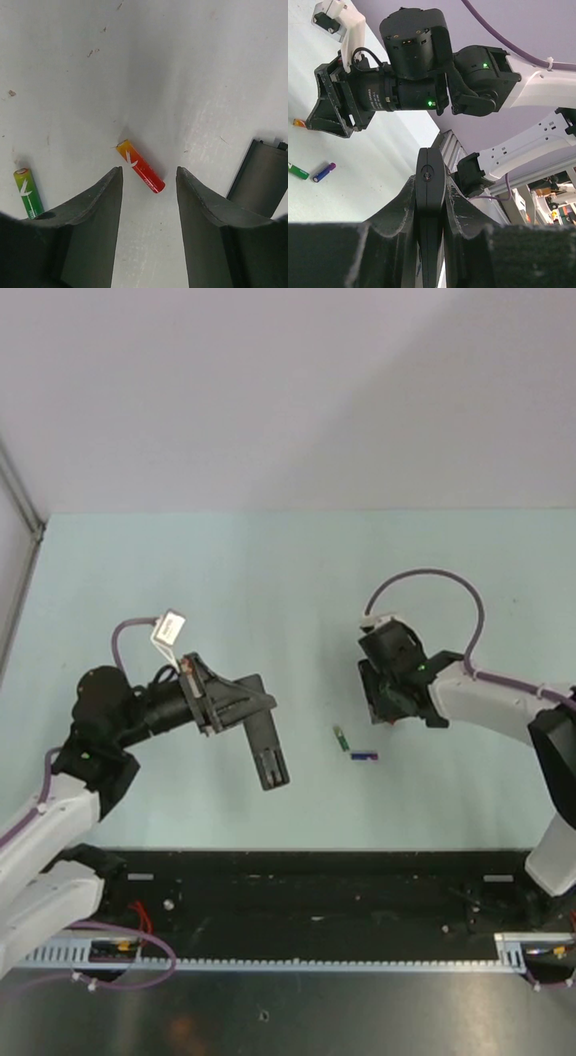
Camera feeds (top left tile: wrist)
Question: Between point 255,182 and the flat black panel at 265,177, what's the distance (mm)?
Answer: roughly 8 mm

Question: Estimate how far point 99,57 lies from the red battery at 140,166 in the physical scene. (Unit: mm)
Answer: roughly 73 mm

Question: Depth of the red battery at 140,166 from the viewer (mm)?
Answer: roughly 156 mm

Question: For this image, determine the depth of point 99,57. (Unit: mm)
Answer: roughly 143 mm

Question: From this vantage point, how far off is the green battery at 28,192 (mm)?
Answer: roughly 163 mm

Question: Depth reading at the flat black panel at 265,177 (mm)?
Answer: roughly 162 mm

Question: How far is point 255,182 from me, looking through this camera (mm)?
Answer: roughly 164 mm

